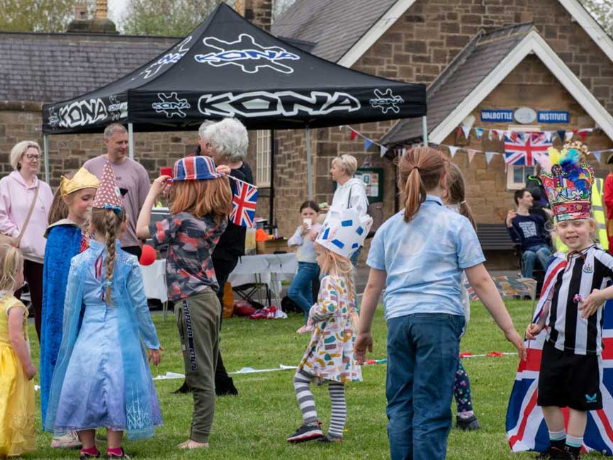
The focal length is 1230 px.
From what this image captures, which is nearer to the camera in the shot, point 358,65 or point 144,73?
point 144,73

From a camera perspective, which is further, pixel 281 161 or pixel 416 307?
pixel 281 161

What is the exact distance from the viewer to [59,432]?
7.28 metres

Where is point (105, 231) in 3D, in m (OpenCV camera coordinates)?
(-1.18, 0.01, 7.16)

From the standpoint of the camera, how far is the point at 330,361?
774 cm

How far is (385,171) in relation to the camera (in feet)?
86.4

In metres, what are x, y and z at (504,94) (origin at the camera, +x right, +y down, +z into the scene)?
(4.17, -2.86, 26.22)

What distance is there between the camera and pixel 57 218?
7.87m

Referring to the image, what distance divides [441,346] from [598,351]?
1.10 m

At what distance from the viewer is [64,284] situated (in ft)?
25.4

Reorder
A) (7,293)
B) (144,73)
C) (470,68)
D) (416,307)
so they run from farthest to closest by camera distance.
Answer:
(470,68) → (144,73) → (7,293) → (416,307)

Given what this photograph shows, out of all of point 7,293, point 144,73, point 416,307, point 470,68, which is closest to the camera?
point 416,307

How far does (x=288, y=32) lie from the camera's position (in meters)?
33.6

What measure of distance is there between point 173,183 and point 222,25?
27.7 feet

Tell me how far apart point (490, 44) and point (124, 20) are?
118 feet

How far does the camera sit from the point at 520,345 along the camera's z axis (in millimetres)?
6616

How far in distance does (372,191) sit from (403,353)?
19.7 m

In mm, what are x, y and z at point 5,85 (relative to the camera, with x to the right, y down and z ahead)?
(-7496, -3601, 30423)

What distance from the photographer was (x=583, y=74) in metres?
28.3

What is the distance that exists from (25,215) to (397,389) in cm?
431

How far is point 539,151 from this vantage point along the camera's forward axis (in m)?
25.9

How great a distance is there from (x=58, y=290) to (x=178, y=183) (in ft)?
3.34

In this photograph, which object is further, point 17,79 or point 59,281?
point 17,79
